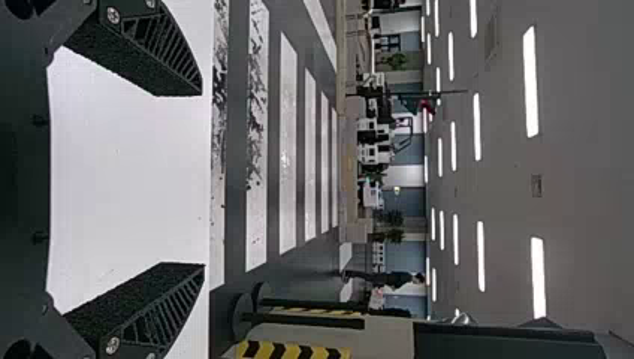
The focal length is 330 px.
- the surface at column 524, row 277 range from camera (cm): 399.7
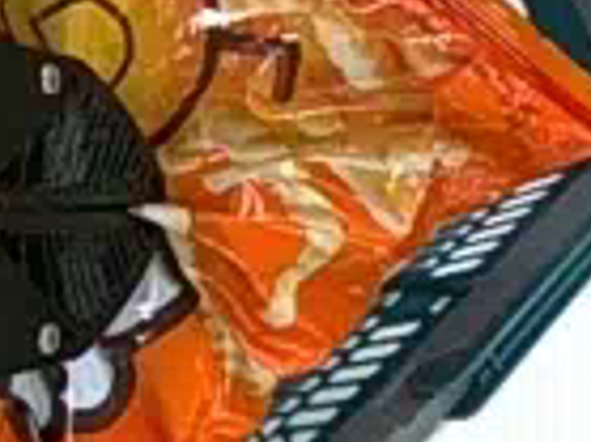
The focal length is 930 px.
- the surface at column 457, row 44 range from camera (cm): 26.7
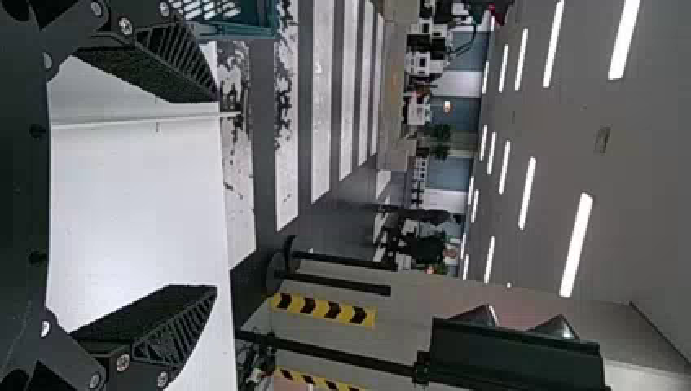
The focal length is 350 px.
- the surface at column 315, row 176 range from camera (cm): 333.7
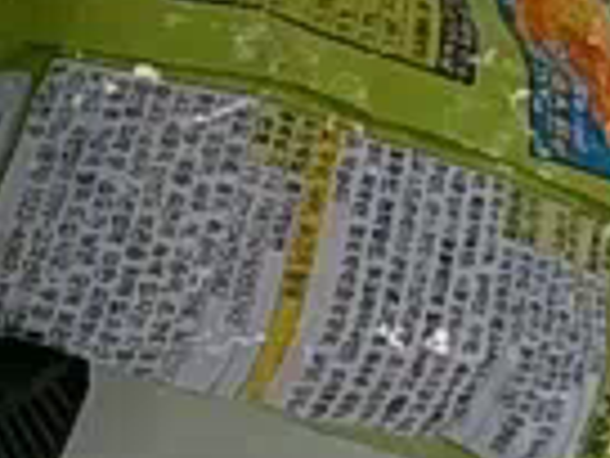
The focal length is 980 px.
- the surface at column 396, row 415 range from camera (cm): 19.6
